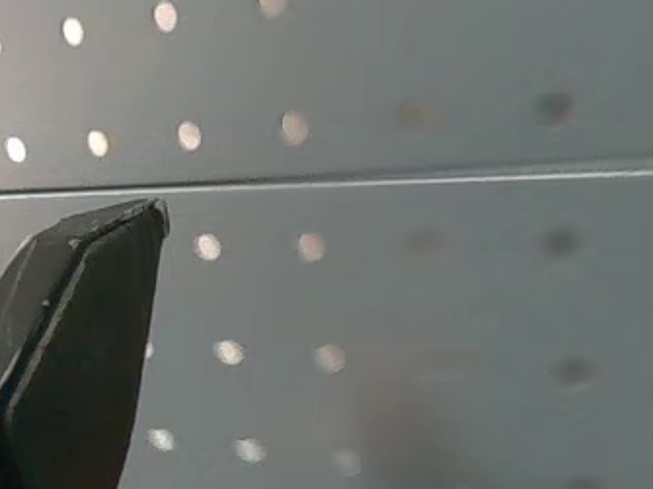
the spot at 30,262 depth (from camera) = 0.079 m
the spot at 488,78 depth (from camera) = 0.136 m
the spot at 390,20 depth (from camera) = 0.139 m
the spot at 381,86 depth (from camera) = 0.145 m
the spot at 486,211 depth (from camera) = 0.146 m
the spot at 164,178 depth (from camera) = 0.172 m
